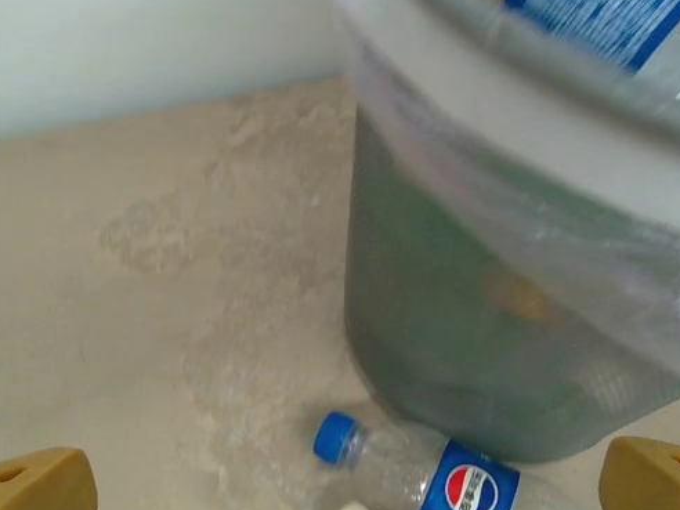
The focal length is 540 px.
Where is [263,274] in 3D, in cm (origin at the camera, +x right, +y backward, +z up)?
(-5.9, -41.7, -1.5)

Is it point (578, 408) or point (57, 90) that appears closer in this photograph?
point (578, 408)

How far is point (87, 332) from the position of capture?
1.231 ft

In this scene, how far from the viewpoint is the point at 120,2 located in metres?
0.458

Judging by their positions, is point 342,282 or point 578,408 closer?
point 578,408

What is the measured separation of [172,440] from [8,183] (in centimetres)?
27.3

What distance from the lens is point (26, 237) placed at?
41.9 cm

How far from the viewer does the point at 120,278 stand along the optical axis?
1.323 feet

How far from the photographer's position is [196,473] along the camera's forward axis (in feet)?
1.065

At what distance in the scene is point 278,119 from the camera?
20.70 inches

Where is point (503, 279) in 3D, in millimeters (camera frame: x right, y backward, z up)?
(56, -184, -9)

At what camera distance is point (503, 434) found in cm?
29.3

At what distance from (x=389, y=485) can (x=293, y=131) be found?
33.8cm

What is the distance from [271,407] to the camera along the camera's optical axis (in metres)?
0.354

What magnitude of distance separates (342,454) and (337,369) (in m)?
0.070

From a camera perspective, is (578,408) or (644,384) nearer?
(644,384)

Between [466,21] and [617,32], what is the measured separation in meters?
0.036

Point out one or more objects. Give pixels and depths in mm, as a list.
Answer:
- Pepsi bottle [483, 502]: 272 mm
